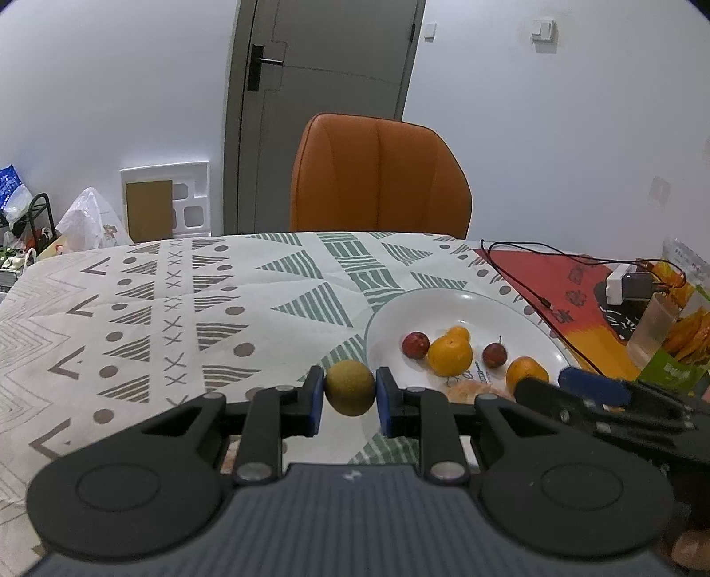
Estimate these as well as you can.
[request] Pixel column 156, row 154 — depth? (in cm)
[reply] 125.9 centimeters
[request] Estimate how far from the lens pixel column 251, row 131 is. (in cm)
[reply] 137.2 centimeters
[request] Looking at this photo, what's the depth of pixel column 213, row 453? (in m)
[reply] 0.075 meters
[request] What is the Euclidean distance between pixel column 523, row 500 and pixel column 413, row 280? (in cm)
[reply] 37.1 centimeters
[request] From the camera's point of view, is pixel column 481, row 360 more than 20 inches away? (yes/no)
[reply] no
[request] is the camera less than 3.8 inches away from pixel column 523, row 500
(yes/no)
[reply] yes
